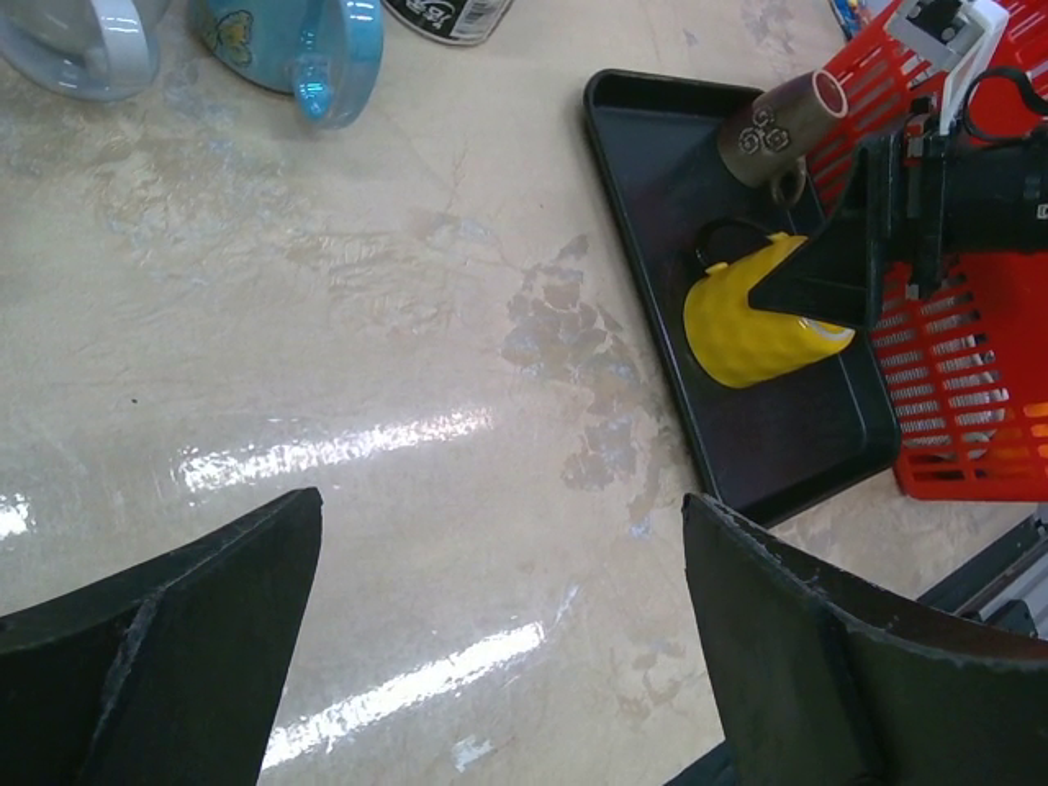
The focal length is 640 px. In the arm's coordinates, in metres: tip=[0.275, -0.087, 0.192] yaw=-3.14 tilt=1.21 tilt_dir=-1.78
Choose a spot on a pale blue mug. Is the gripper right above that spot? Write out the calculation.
Pale blue mug: pixel (315, 49)
Spot straight below the gripper: (323, 556)
Offset right in the image ≈ -0.041 m
Offset up in the image ≈ 0.231 m
Image right, in the arm's axes = (cos(yaw), sin(yaw)) = (cos(-3.14), sin(-3.14)) = (-1.000, -0.002)
Image up, in the arm's axes = (-sin(yaw), cos(yaw)) = (0.002, -1.000)
Move = offset right · image right + offset up · image up = -0.041 · (-1.000, -0.002) + 0.231 · (0.002, -1.000) = (0.041, -0.231) m
New position = tip + move = (0.275, -0.087) + (0.041, -0.231) = (0.316, -0.318) m
Distance to move = √(0.041² + (-0.231)²) = 0.235 m
Lined up (within 0.02 m)? 0.235 ≥ 0.02, so no
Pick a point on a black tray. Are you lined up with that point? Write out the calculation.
Black tray: pixel (780, 442)
Spot straight below the gripper: (323, 556)
Offset right in the image ≈ 0.332 m
Offset up in the image ≈ 0.096 m
Image right, in the arm's axes = (cos(yaw), sin(yaw)) = (cos(-3.14), sin(-3.14)) = (-1.000, -0.002)
Image up, in the arm's axes = (-sin(yaw), cos(yaw)) = (0.002, -1.000)
Move = offset right · image right + offset up · image up = 0.332 · (-1.000, -0.002) + 0.096 · (0.002, -1.000) = (-0.332, -0.097) m
New position = tip + move = (0.275, -0.087) + (-0.332, -0.097) = (-0.057, -0.184) m
Distance to move = √((-0.332)² + (-0.097)²) = 0.346 m
Lined up (within 0.02 m)? 0.346 ≥ 0.02, so no
